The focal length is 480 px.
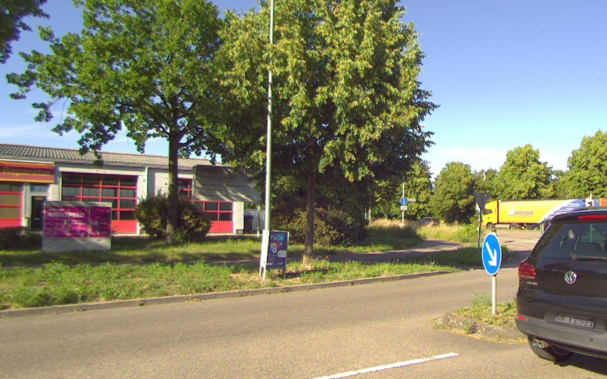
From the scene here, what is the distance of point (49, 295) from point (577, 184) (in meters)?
63.1

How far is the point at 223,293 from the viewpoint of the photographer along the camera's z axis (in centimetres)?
1033

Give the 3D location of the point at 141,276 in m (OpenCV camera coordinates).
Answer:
(-3.51, 1.85, 10.96)

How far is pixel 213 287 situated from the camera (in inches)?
411

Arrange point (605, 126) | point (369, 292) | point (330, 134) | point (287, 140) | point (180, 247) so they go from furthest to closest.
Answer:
point (605, 126), point (180, 247), point (330, 134), point (287, 140), point (369, 292)

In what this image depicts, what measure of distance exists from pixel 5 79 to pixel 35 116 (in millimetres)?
1533

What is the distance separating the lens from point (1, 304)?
28.7 ft

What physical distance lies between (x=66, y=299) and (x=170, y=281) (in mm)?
1842

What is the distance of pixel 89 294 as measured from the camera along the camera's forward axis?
9534 millimetres

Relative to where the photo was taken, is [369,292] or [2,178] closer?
[369,292]

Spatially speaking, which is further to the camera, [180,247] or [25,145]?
[25,145]

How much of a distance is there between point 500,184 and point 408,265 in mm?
59781

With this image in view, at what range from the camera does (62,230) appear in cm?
1704

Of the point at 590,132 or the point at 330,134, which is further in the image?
the point at 590,132

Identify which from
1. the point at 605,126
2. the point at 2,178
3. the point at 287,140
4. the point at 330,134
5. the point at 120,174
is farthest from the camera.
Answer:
the point at 605,126

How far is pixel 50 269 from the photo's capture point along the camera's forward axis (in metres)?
11.2

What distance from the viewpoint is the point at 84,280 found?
1051cm

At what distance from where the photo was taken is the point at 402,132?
13.2 meters

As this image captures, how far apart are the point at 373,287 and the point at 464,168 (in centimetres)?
7158

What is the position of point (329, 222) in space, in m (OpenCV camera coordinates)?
(1.20, 1.47, 21.80)

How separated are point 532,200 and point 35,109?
54.6 metres

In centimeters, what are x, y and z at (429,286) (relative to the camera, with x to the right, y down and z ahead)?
(292, 217, 1081)

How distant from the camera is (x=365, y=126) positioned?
39.2ft
